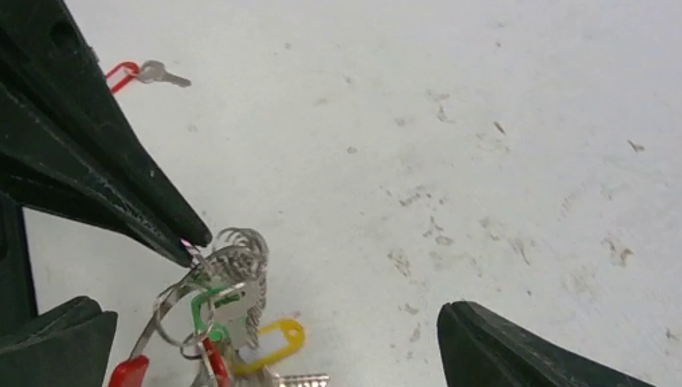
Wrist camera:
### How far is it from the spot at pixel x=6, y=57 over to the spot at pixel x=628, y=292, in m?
approx 0.342 metres

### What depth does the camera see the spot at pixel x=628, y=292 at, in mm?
355 millimetres.

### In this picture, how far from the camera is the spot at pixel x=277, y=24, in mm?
536 millimetres.

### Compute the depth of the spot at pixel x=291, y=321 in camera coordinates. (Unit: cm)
Approximately 34.4 centimetres.

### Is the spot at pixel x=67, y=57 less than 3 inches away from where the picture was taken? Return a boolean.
False

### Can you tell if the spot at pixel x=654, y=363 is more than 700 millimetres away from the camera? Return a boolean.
False

